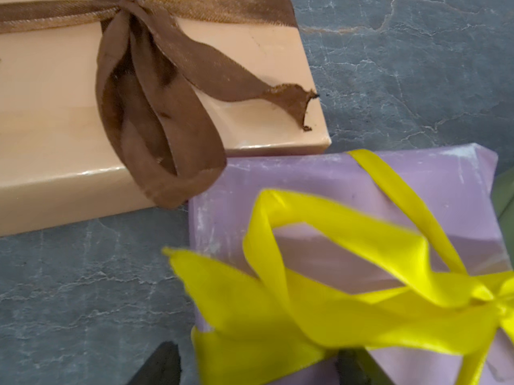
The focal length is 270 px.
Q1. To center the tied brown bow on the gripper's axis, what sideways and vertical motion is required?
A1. Move 4.1 cm to the left and 8.6 cm up to align with the tied brown bow.

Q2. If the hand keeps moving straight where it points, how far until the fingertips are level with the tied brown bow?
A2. 6.3 cm ahead.

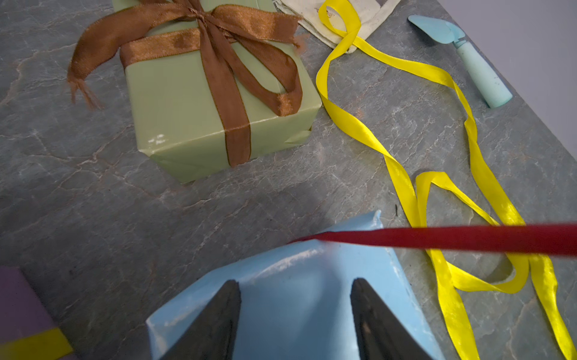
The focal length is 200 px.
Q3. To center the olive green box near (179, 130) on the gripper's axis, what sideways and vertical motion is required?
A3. Move 7.3 cm to the left and 5.4 cm up to align with the olive green box.

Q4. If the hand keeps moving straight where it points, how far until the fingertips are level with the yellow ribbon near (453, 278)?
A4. 7.1 cm ahead.

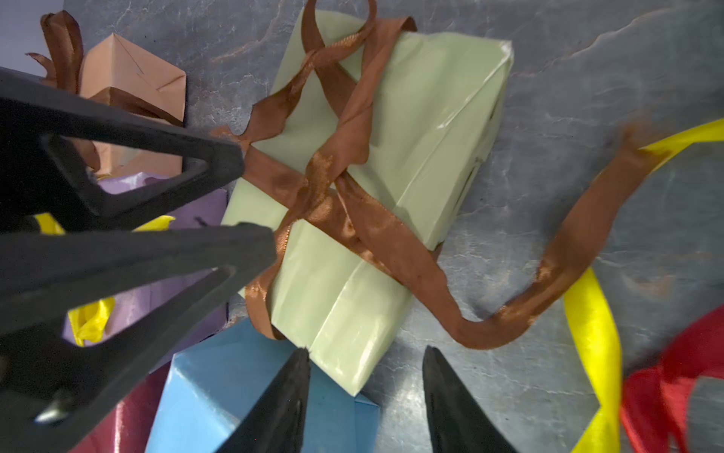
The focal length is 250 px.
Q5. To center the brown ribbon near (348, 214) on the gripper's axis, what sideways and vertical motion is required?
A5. Move 0.9 cm to the left and 3.3 cm up to align with the brown ribbon near (348, 214).

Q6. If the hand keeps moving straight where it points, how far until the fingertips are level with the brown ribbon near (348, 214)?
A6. 5.4 cm ahead.

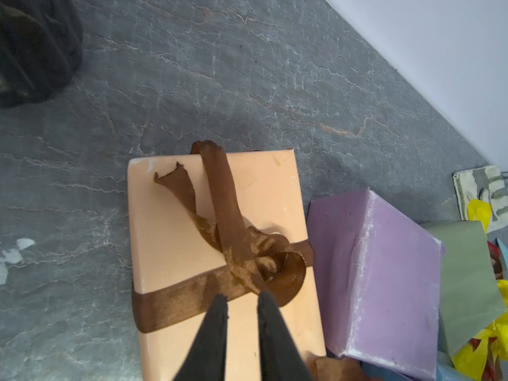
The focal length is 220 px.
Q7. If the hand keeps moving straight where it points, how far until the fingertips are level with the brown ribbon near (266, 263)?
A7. 5.1 cm ahead.

